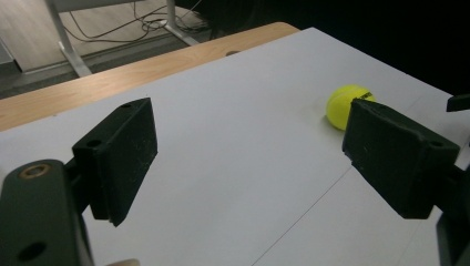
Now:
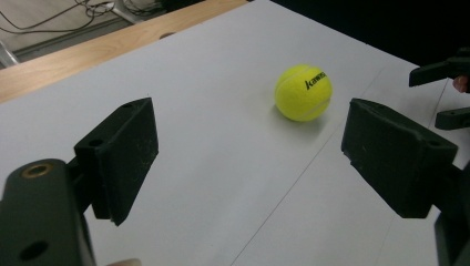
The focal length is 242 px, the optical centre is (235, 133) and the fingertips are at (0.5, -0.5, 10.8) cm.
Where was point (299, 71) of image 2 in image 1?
[350, 89]
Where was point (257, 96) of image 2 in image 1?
[309, 109]
